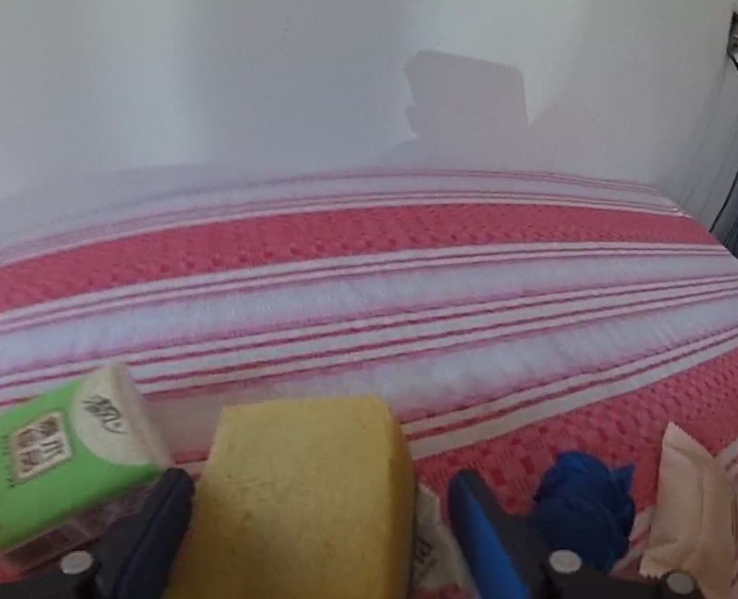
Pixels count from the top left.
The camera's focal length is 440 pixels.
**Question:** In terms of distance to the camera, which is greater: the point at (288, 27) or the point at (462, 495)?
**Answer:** The more distant is the point at (288, 27).

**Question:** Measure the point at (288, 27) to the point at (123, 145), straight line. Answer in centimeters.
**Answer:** Somewhere around 12.6 cm.

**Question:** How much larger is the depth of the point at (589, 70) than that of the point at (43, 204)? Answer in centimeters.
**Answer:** The point at (589, 70) is farther by 9.7 cm.

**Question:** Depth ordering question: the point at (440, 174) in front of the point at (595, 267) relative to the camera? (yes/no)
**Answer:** No

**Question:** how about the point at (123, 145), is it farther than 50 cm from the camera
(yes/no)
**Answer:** No

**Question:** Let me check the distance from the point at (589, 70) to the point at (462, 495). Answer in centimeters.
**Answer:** roughly 39.2 cm

